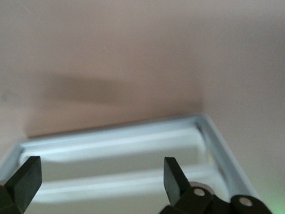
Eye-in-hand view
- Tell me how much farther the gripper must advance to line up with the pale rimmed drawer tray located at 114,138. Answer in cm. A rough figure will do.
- Counting only the direction the gripper points, the pale rimmed drawer tray located at 114,138 is ahead of the jaw tips by 13 centimetres.
